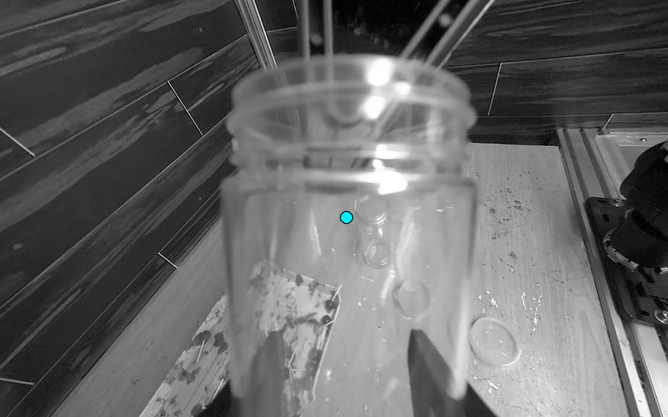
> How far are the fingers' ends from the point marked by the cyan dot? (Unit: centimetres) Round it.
From the fingertips, the distance to the point marked by the cyan dot comes to 5 centimeters.
